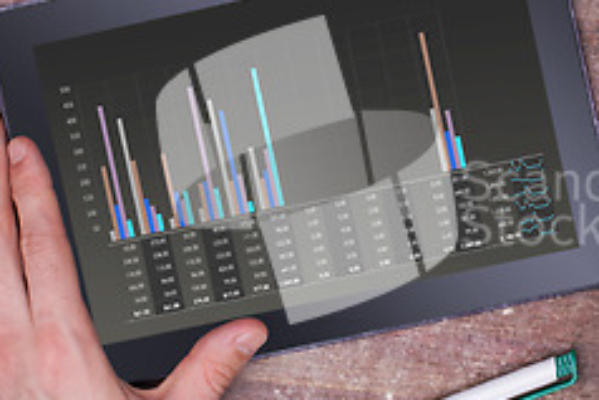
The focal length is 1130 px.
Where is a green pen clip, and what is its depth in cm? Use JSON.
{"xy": [562, 383], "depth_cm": 50.2}
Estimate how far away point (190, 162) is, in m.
0.496
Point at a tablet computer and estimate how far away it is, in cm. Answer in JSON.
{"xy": [320, 132], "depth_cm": 49.2}
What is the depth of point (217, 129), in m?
0.494
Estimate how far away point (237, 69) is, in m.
0.490
